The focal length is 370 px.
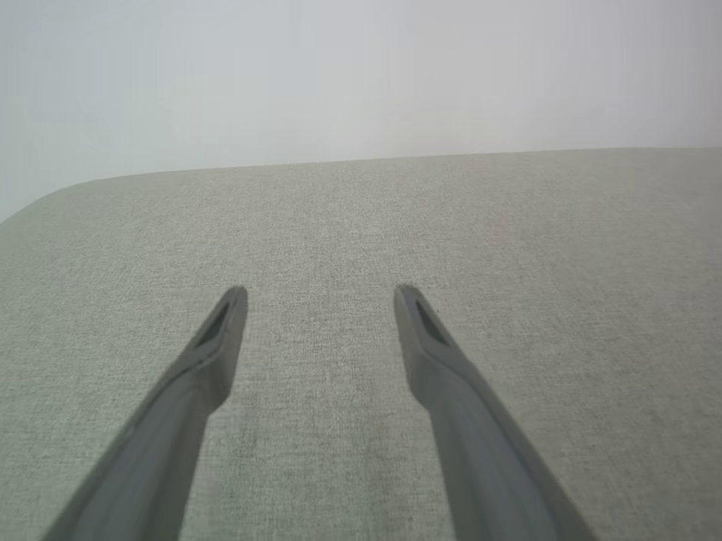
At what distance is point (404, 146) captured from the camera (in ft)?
1.997

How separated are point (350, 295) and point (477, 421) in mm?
156

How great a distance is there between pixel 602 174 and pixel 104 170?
0.682m

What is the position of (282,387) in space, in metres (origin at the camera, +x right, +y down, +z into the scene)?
(-0.038, 0.057, 0.174)

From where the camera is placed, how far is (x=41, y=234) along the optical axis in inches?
11.88

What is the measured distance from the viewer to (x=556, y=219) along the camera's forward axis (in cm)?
29.3

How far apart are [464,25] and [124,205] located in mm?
496

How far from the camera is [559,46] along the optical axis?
0.549 meters

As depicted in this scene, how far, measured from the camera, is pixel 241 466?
0.146 m

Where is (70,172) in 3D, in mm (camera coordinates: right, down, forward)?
(-485, -167, 562)

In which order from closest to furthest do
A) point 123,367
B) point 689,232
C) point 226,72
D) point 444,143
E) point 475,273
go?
point 123,367, point 475,273, point 689,232, point 226,72, point 444,143

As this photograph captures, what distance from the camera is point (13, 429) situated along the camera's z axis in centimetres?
15.1

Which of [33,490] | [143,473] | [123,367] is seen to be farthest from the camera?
[123,367]

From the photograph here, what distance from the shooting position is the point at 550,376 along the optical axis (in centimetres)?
18.5

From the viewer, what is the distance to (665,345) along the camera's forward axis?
202 mm

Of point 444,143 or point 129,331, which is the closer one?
point 129,331

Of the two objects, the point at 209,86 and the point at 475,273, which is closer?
the point at 475,273

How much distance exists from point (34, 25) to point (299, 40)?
367 millimetres

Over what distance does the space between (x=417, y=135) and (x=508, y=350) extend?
1.572ft

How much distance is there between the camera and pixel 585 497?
0.478 feet

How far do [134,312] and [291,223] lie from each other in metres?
0.132

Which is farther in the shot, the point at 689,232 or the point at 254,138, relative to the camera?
the point at 254,138

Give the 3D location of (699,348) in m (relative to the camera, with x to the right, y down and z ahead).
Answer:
(0.174, 0.040, 0.200)
